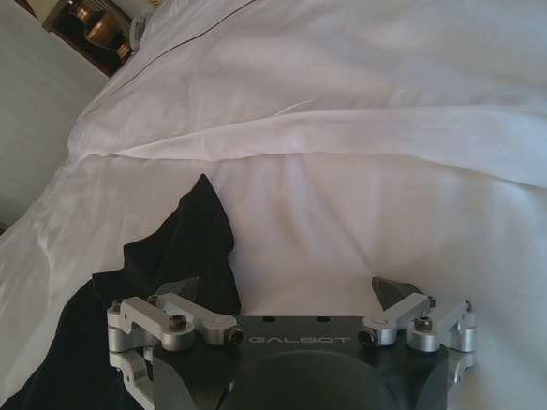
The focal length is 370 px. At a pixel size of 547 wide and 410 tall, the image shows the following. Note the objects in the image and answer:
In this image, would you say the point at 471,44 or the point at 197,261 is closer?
the point at 471,44

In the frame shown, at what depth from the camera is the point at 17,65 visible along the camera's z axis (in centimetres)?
290.2

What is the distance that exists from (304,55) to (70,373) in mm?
355

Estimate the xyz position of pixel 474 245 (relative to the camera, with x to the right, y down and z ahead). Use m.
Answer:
(0.096, 0.019, 0.175)

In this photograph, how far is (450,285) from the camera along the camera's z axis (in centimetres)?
17.6

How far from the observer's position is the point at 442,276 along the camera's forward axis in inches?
7.08

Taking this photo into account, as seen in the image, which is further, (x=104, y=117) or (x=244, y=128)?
(x=104, y=117)

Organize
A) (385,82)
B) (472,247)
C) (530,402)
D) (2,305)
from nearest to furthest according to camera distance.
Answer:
(530,402)
(472,247)
(385,82)
(2,305)

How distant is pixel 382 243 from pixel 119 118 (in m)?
0.642

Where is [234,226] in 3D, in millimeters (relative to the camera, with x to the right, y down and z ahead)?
(-32, 18, 307)

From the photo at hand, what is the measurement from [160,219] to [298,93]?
8.42 inches

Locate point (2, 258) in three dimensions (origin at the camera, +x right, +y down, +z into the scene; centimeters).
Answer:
(-77.6, 15.4, 103.3)

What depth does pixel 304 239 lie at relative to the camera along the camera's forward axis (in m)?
0.249

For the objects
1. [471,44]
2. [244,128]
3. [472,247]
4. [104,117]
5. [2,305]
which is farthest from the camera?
[104,117]

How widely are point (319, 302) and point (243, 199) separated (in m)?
0.127

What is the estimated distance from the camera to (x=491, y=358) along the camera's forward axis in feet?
0.506

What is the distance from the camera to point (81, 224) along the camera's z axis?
2.008 feet

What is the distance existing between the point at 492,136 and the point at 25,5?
369.7 centimetres

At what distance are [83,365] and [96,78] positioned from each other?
3.490 meters

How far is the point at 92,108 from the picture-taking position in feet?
3.716

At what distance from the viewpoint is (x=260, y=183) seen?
312mm

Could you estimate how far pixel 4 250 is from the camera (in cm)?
111.1
